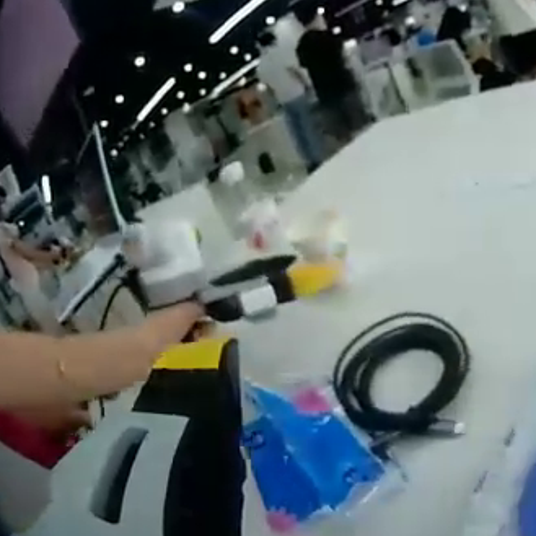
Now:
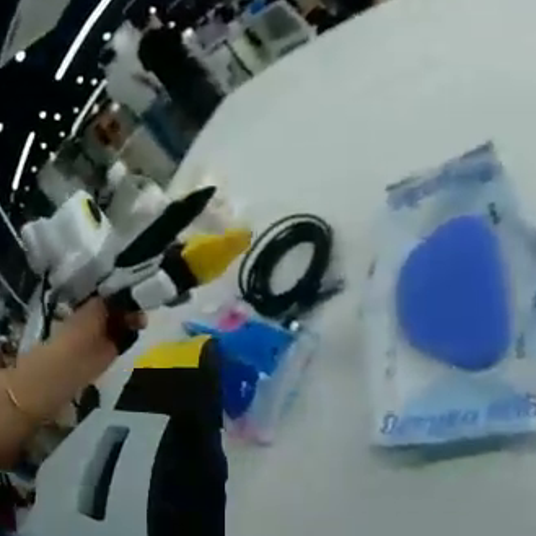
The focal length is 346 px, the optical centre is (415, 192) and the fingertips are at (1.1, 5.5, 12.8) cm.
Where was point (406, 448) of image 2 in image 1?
out of view
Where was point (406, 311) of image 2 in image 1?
[527, 505]
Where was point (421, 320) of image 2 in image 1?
out of view
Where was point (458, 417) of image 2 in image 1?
out of view
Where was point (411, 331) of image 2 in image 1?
[524, 528]
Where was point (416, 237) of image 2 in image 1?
out of view
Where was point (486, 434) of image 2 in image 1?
out of view
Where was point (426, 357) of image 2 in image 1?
out of view
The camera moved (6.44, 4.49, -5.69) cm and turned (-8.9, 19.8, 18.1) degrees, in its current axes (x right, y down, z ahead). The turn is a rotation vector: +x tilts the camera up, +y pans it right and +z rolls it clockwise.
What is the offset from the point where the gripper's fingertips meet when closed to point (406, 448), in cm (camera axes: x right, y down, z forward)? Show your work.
In image 1: out of view, so can't triangulate
Depth by eye ~ 16.3 cm
Right of the camera ~ -0.5 cm
Down from the camera ~ 15.2 cm
From the fingertips = (right, down, depth) - fingertips = (-0.5, 15.2, 16.3) - (1.1, 5.5, 12.8) = (-1.6, 9.7, 3.5) cm
Between the fingers? no
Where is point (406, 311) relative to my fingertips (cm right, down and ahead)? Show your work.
In image 1: (527, 505)
Lens distortion: too large to triangulate
Depth by eye ~ 21.7 cm
Right of the camera ~ -0.6 cm
Down from the camera ~ 7.9 cm
From the fingertips = (right, down, depth) - fingertips = (-0.6, 7.9, 21.7) - (1.1, 5.5, 12.8) = (-1.7, 2.4, 8.9) cm
Between the fingers? no
